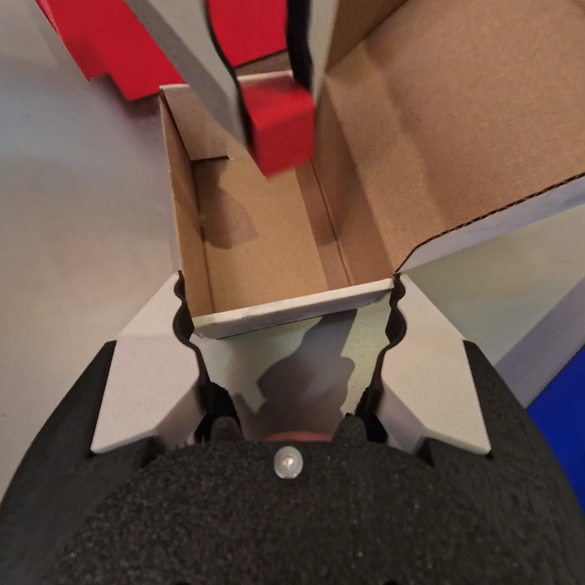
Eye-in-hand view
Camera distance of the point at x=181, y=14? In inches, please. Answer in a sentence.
From the lens, the point at x=181, y=14 is about 2.6 inches away.
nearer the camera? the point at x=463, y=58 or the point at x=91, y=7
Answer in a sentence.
The point at x=463, y=58 and the point at x=91, y=7 differ in depth, and the closer of them is the point at x=463, y=58.
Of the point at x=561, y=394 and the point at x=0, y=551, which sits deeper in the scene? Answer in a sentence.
Measured from the camera, the farther of the point at x=561, y=394 and the point at x=0, y=551 is the point at x=561, y=394.
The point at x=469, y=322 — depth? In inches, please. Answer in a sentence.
The camera is separated from the point at x=469, y=322 by 7.0 inches.
